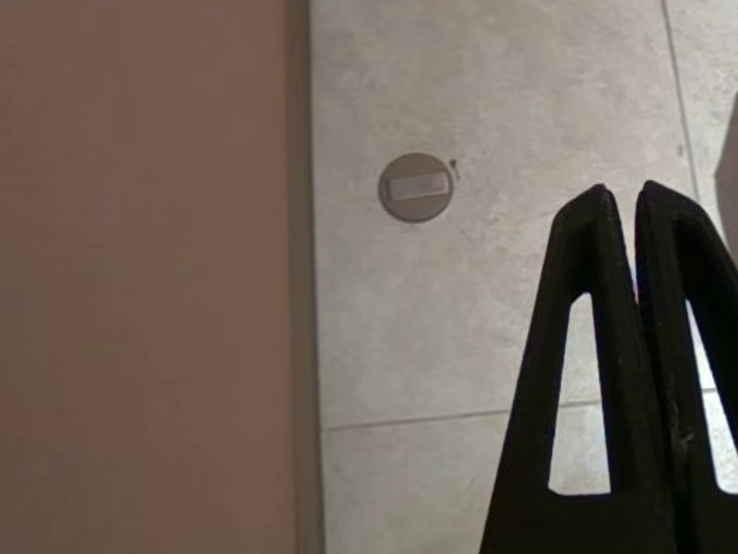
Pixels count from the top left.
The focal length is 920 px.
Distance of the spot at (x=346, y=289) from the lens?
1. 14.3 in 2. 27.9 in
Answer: 2
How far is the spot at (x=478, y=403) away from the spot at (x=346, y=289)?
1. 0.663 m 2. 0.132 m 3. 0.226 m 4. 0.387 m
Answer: 2
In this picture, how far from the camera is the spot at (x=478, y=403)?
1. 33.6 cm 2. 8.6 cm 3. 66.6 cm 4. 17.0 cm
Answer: 3
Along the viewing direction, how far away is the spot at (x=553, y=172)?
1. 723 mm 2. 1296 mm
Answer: 1
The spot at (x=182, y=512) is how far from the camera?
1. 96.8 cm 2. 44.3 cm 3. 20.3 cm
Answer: 2
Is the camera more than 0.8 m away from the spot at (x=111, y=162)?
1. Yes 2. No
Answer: 2
